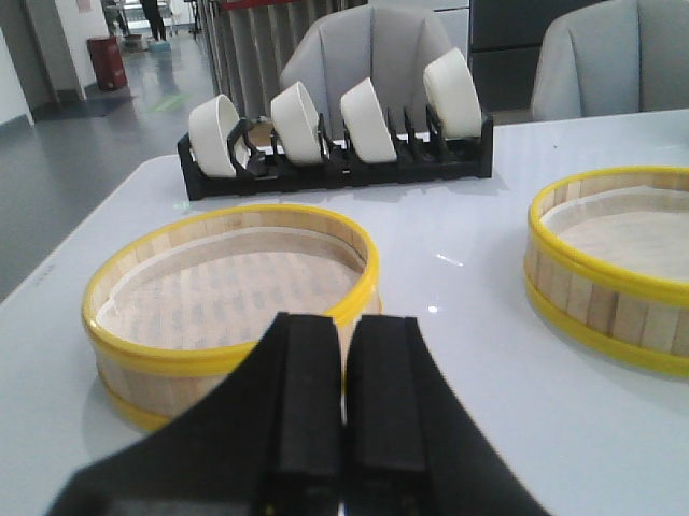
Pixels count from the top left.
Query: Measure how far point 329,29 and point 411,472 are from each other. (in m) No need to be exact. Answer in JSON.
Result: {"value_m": 1.51}
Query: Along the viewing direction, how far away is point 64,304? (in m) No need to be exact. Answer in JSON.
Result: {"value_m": 0.50}
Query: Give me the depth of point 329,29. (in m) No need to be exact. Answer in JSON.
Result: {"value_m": 1.46}
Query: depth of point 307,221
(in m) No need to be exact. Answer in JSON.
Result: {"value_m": 0.49}
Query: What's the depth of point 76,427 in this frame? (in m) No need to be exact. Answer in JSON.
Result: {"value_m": 0.36}
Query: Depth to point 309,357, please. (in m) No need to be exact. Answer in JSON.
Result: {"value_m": 0.10}
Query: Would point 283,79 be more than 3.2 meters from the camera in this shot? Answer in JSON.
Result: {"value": false}
